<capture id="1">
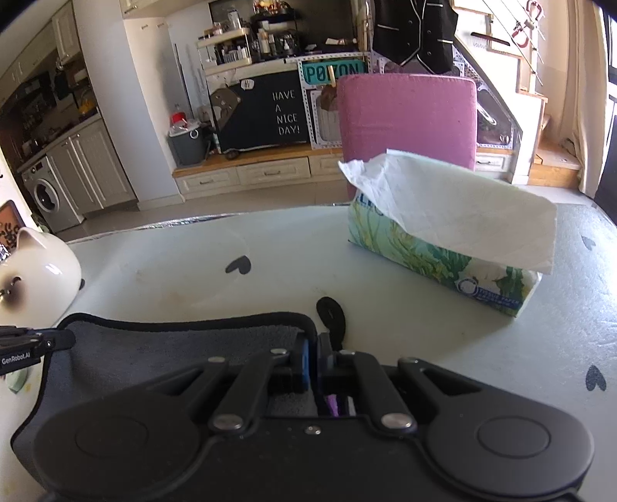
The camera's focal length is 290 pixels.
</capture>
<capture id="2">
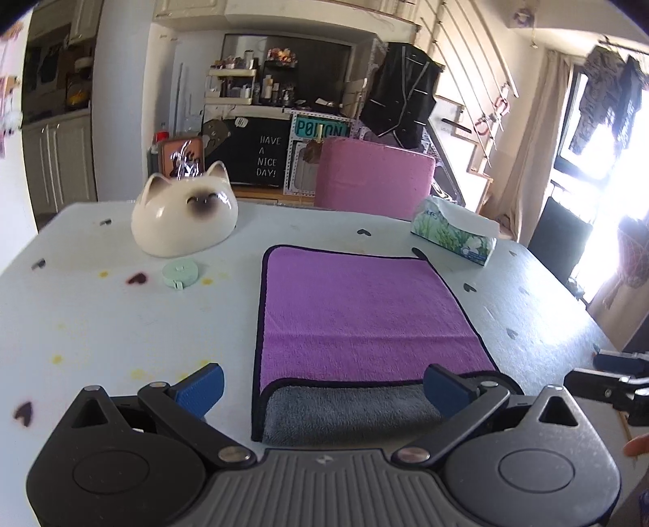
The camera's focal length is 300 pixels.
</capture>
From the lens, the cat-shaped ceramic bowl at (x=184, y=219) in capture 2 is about 37.4cm away.
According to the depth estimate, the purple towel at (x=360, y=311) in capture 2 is 37.0cm from the camera.
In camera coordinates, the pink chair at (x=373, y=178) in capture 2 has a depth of 170.9cm.
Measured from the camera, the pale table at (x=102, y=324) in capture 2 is 27.7cm away.
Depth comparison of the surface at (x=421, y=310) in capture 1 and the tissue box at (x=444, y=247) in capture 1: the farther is the surface at (x=421, y=310) in capture 1.
